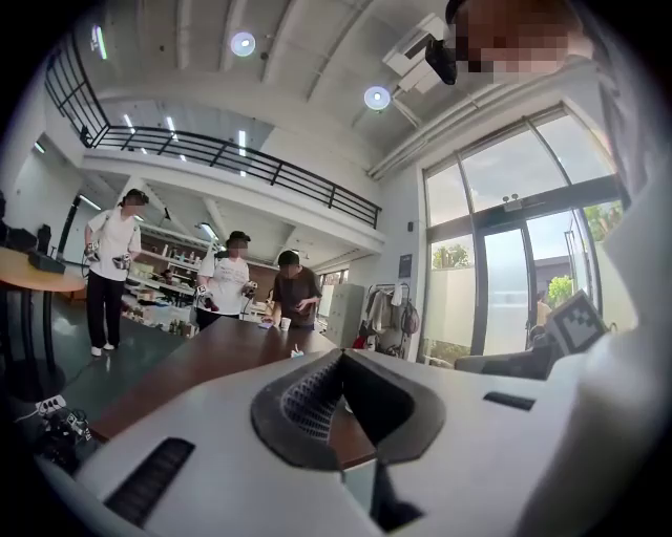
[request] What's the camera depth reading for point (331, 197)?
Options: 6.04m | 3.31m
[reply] 3.31m
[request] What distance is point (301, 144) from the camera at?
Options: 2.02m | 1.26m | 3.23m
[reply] 3.23m
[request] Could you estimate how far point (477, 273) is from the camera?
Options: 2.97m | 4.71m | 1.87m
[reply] 1.87m
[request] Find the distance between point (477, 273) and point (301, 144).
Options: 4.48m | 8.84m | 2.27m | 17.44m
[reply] 4.48m
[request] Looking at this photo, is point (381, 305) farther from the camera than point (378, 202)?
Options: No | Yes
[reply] No
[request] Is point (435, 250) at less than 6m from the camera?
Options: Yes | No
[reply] Yes
